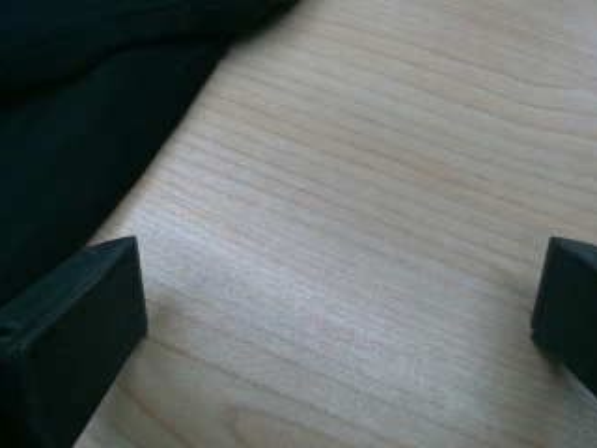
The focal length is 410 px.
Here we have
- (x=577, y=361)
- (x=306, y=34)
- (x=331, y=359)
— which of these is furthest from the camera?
(x=306, y=34)

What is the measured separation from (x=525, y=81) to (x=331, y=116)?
0.216ft

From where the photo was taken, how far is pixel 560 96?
0.421ft

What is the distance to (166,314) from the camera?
9.8 centimetres

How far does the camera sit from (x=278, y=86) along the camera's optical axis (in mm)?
132

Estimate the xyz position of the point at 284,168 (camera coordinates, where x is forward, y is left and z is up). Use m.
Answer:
(0.117, 0.004, 0.016)

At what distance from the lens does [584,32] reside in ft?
0.464

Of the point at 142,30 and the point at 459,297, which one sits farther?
the point at 142,30

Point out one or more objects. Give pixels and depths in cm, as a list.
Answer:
- shirt (19, 168): 11.2 cm

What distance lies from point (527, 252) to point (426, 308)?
3.2cm

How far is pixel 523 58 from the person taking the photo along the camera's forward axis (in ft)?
0.446

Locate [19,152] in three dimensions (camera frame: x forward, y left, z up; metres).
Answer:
(0.114, 0.079, 0.020)

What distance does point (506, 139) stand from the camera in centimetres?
12.1

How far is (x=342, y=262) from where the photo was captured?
0.104 metres

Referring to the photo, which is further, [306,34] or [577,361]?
[306,34]

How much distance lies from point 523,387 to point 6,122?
0.509 ft

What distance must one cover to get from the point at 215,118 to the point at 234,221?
0.037 meters

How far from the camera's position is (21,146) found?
0.115m
